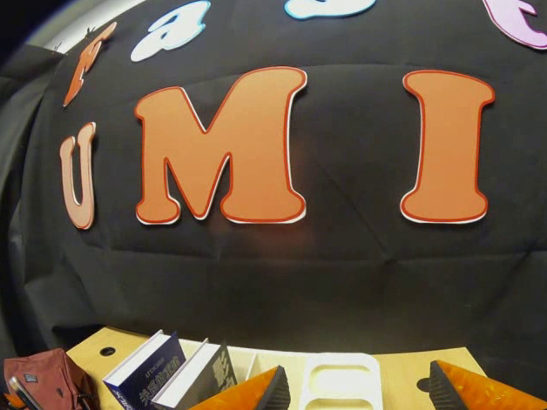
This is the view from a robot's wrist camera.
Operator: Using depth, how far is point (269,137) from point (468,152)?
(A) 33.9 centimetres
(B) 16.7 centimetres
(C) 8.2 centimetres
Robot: A
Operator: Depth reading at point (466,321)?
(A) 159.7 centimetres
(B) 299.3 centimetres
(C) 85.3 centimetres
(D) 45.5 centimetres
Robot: D
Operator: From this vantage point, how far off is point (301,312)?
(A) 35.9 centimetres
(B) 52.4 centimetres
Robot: B
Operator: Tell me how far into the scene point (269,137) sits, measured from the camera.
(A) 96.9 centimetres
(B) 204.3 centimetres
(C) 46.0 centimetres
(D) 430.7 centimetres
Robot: C
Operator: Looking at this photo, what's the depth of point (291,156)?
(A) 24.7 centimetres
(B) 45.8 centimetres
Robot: B
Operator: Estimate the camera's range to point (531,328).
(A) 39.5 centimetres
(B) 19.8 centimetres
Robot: A
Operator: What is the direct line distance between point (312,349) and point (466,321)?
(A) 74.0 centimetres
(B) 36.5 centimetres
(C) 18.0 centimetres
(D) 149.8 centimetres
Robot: B
